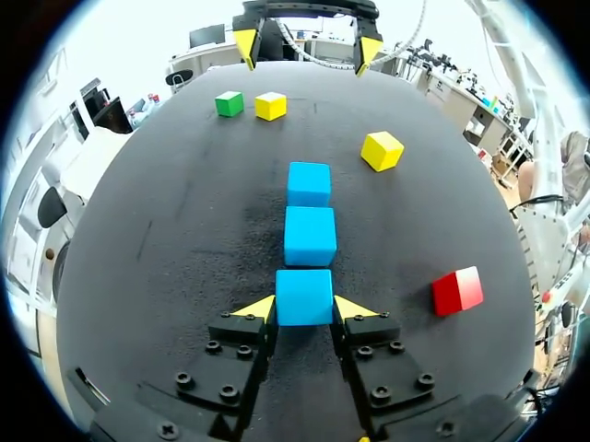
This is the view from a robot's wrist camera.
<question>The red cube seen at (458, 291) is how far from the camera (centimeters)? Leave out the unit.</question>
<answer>10</answer>
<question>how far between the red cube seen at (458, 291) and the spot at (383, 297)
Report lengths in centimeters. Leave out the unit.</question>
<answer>6</answer>
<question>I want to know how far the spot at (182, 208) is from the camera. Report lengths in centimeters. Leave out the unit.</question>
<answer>15</answer>
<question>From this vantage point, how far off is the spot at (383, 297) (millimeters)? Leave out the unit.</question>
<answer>126</answer>
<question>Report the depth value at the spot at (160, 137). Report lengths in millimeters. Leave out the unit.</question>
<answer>216</answer>
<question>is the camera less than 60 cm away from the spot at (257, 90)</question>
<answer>Yes</answer>
